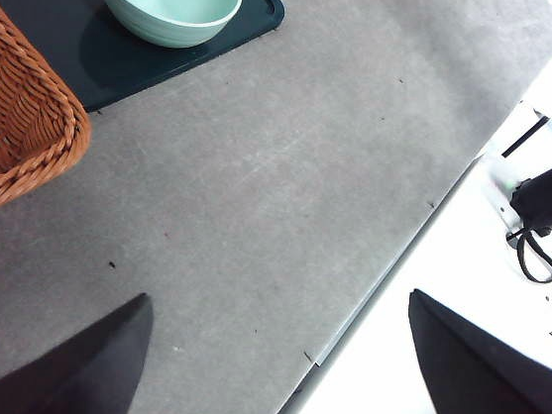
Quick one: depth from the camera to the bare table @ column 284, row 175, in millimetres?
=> 403
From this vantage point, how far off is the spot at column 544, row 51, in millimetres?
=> 729
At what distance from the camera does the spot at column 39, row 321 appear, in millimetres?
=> 280
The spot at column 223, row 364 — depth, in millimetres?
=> 316
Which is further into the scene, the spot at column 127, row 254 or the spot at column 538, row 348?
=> spot at column 538, row 348
